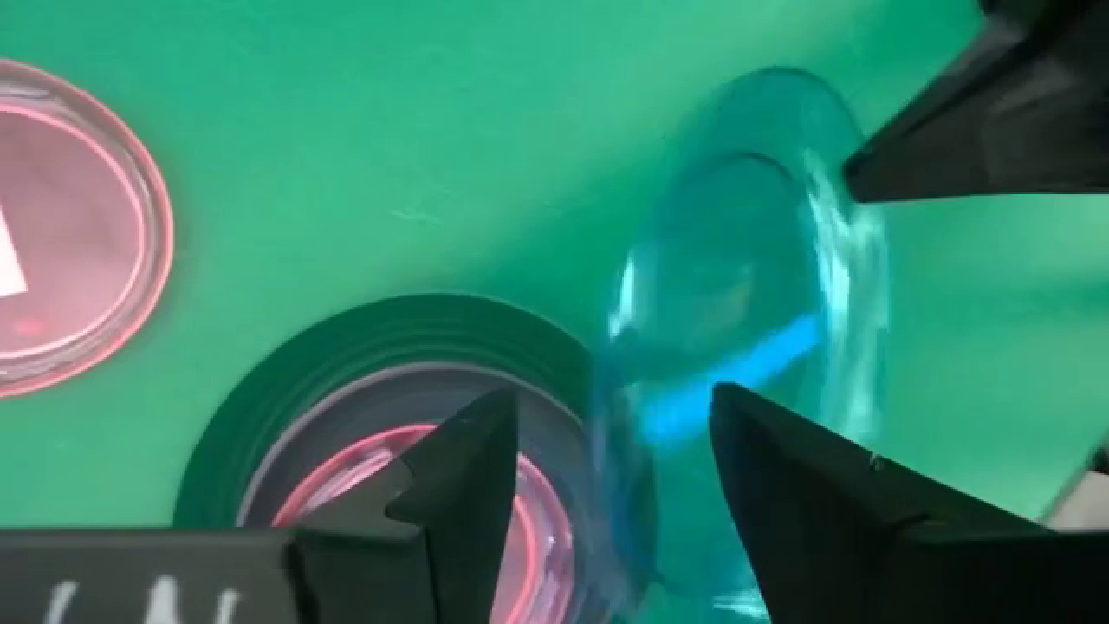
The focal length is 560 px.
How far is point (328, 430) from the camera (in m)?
0.274
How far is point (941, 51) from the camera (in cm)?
41.9
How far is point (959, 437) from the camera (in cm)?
42.4
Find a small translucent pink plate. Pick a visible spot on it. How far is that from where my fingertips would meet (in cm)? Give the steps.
Where the fingertips would meet: pixel (611, 416), depth ≈ 11.0 cm
Small translucent pink plate: pixel (70, 227), depth ≈ 26.9 cm
Ahead = object depth − fingertip depth = 26.9 − 11.0 = 15.9 cm
Right of the fingertips ≈ -24.8 cm
Down from the fingertips ≈ -6.3 cm
Straight-line distance = √(ahead² + right² + down²) = √(15.9² + (-24.8)² + (-6.3)²) = 30.1 cm
